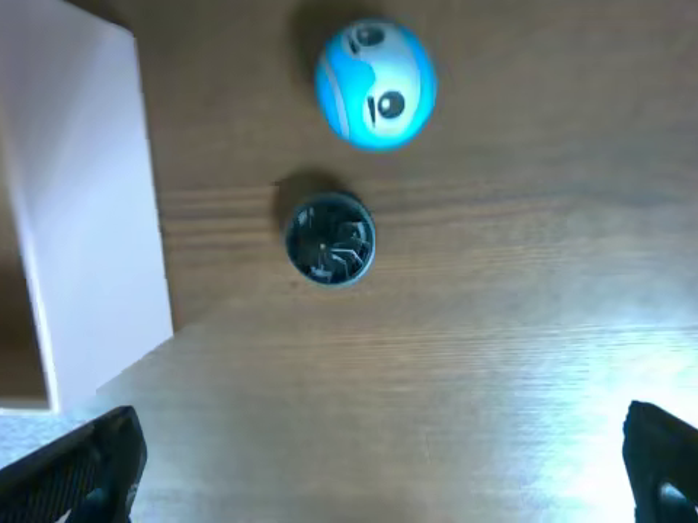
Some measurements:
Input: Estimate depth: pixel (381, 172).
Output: ~27.6 centimeters
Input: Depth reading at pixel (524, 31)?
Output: ~24.9 centimeters
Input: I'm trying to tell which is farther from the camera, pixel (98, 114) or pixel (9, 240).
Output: pixel (9, 240)
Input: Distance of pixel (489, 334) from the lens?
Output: ~28.6 centimeters
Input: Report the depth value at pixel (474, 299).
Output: ~28.3 centimeters
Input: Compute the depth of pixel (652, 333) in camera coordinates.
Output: ~27.1 centimeters
